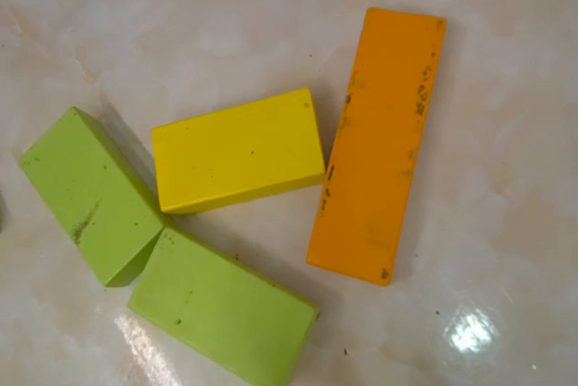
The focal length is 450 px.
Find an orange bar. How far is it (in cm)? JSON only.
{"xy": [399, 47], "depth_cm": 15.7}
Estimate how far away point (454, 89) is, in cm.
16.6
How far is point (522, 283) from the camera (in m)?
0.152
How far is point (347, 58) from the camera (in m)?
0.175
